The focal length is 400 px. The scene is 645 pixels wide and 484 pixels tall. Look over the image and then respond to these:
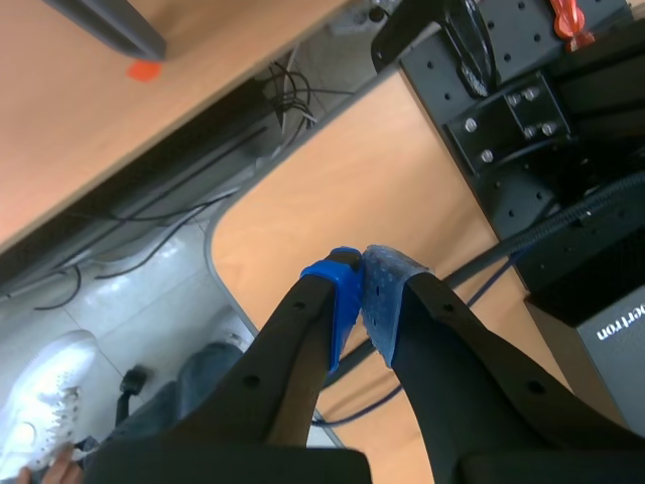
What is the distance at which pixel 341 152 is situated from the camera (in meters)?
0.347

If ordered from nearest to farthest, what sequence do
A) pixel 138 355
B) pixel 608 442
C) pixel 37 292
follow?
1. pixel 608 442
2. pixel 37 292
3. pixel 138 355

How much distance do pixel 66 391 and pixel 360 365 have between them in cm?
49.1

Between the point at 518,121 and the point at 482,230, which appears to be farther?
the point at 482,230

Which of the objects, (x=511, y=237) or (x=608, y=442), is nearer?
(x=608, y=442)

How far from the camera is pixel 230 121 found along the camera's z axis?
50.3cm

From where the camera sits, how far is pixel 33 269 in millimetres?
534

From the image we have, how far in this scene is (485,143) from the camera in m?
0.336

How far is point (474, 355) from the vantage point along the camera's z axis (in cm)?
7.4

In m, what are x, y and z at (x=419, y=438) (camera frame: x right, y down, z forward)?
(0.096, 0.193, 0.403)

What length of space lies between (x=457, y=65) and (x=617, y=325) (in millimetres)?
247

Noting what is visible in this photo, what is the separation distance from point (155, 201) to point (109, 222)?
0.068m

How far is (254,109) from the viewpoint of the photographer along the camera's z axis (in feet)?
1.667

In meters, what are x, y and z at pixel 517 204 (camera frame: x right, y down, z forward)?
(0.175, -0.041, 0.359)

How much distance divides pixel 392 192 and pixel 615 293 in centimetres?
19.8

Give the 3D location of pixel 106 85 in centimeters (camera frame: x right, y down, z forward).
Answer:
(-18.8, -14.1, 33.6)

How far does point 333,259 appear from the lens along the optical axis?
11.9cm

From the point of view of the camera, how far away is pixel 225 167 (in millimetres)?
649

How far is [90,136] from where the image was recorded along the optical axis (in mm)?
344

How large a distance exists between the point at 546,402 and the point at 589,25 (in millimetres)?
393

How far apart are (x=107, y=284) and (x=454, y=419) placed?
3.810 ft

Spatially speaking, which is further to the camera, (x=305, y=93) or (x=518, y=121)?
(x=305, y=93)

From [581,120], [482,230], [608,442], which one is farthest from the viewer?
[482,230]
